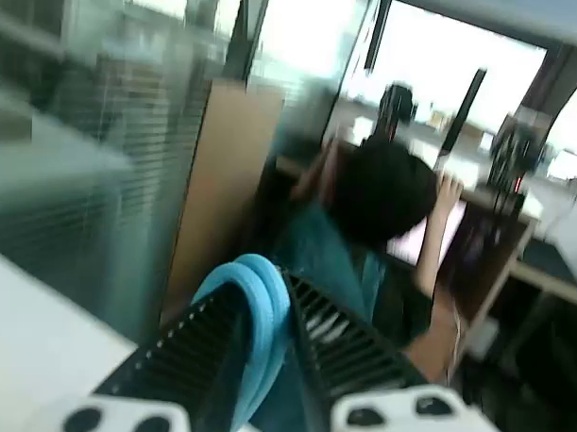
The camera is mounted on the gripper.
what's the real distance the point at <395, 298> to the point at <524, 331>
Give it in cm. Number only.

122.2

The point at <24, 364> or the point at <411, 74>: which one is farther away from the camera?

point at <411, 74>

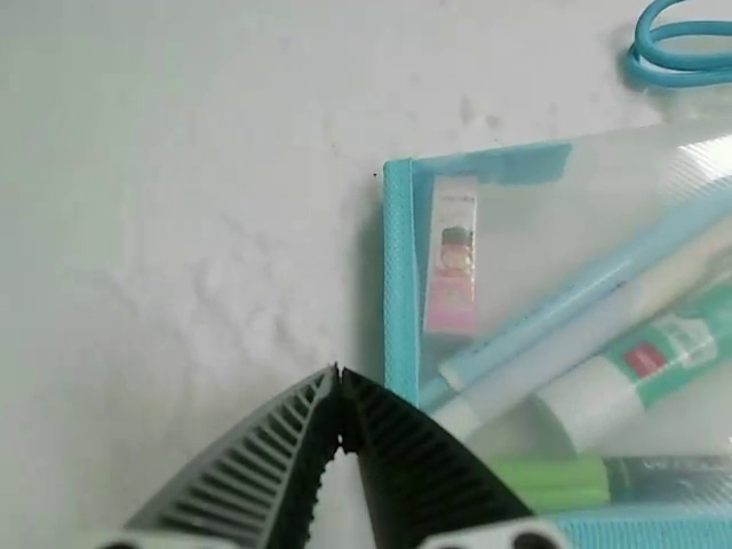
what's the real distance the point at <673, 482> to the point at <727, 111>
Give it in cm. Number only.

12.0

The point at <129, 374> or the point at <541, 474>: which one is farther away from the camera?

point at <129, 374>

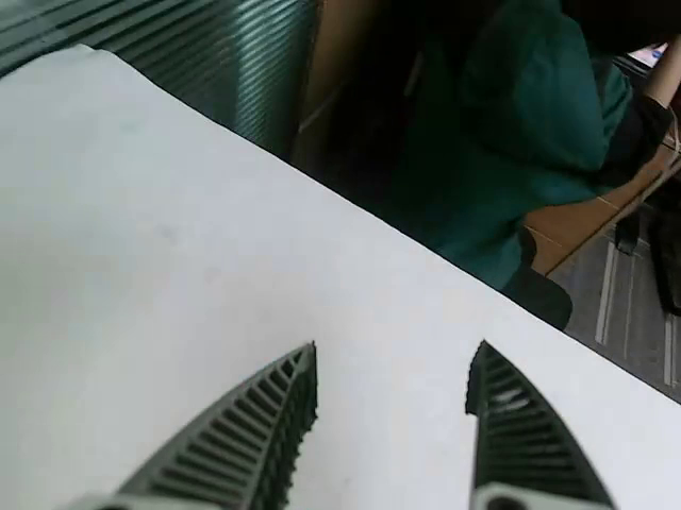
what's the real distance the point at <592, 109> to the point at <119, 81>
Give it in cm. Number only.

62.4

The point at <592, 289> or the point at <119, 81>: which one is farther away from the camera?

point at <592, 289>

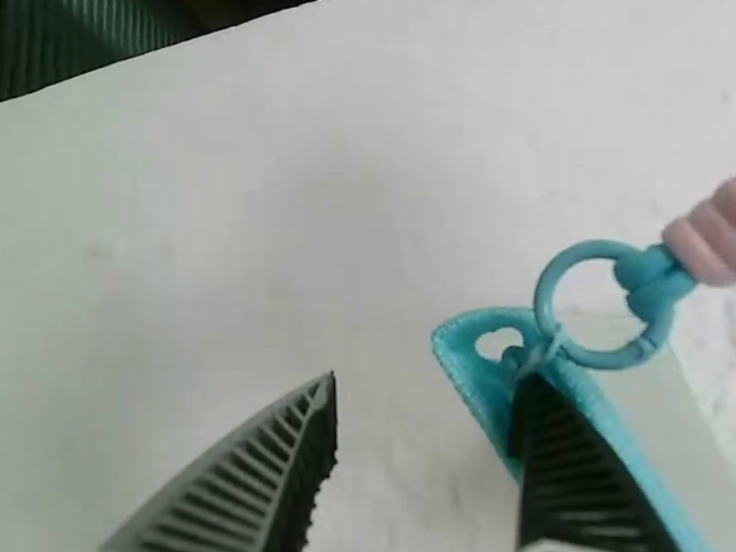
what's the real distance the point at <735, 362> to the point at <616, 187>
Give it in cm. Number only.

10.0

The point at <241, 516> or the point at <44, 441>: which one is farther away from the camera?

point at <44, 441>

